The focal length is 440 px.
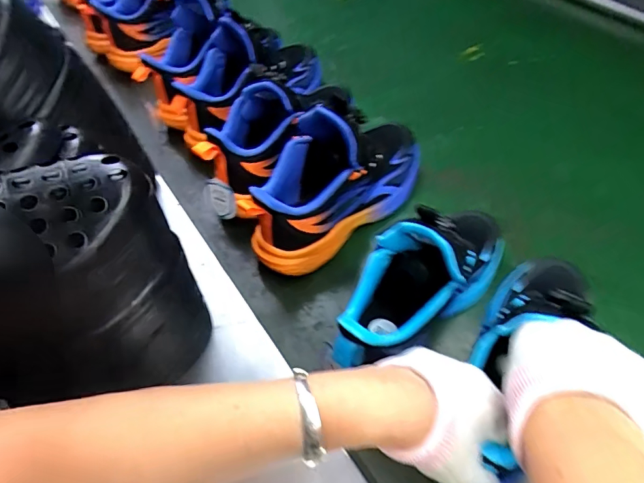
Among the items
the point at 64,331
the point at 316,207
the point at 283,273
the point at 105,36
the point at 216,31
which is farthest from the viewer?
the point at 105,36

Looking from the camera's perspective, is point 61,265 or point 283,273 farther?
point 283,273

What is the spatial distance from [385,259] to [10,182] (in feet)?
0.928

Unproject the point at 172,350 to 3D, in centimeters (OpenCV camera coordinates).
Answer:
(-13.0, 9.5, 38.3)

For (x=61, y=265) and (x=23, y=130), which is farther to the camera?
(x=23, y=130)

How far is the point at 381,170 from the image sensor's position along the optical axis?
1.661ft

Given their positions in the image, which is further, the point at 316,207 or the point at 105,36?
the point at 105,36

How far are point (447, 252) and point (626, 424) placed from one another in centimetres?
16.2

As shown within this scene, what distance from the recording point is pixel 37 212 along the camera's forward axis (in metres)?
0.267

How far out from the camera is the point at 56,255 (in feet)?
0.872

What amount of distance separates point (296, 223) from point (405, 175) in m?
0.164

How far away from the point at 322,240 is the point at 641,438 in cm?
31.3

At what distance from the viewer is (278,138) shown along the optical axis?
483mm

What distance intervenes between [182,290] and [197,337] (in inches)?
2.59

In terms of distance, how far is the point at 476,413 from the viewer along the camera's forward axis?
0.268 meters

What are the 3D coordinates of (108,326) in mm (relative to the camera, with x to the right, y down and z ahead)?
(-154, 61, 319)

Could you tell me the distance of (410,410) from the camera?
0.257m

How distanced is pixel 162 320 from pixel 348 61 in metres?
0.633

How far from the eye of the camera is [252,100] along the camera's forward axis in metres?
0.504

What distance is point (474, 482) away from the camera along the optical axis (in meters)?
0.290

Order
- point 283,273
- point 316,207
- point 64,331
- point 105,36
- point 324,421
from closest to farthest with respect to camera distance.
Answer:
point 324,421 → point 64,331 → point 316,207 → point 283,273 → point 105,36

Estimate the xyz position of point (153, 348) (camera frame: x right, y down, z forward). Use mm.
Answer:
(-138, 88, 361)

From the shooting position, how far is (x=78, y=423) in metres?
0.232
